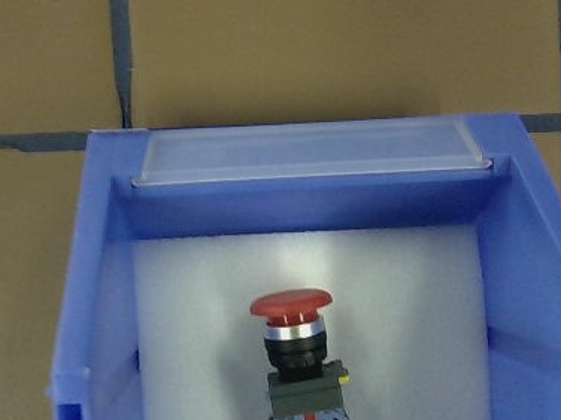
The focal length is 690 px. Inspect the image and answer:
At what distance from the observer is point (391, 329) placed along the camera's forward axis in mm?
355

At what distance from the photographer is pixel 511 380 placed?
33.0 cm

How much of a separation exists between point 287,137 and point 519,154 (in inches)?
4.24

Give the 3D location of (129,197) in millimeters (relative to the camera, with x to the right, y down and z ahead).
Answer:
(-68, -6, 312)

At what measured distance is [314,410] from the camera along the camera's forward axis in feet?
1.060

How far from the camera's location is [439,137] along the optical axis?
33.6 cm

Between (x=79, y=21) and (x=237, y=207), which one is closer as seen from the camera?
(x=237, y=207)

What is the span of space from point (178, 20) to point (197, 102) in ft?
0.147

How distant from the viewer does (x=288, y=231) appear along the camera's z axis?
355 millimetres

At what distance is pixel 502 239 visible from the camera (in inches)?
12.98

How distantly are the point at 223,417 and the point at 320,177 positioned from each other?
13.3 centimetres

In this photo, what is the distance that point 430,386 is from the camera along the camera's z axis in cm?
35.5

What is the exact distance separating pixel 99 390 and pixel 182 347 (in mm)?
97

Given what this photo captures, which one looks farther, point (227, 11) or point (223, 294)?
point (227, 11)

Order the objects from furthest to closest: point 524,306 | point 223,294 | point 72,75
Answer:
1. point 72,75
2. point 223,294
3. point 524,306

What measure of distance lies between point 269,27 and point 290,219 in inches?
4.40

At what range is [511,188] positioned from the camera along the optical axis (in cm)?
32.0

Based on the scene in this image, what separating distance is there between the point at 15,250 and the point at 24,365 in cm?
6.3

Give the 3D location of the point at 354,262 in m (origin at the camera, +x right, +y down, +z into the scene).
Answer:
(0.038, 0.027, 0.356)

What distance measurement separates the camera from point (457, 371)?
0.356m

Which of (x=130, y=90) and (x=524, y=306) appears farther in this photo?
(x=130, y=90)

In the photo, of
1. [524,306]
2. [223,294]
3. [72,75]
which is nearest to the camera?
[524,306]

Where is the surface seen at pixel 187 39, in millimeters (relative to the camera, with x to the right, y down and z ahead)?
(-50, -92, 382)
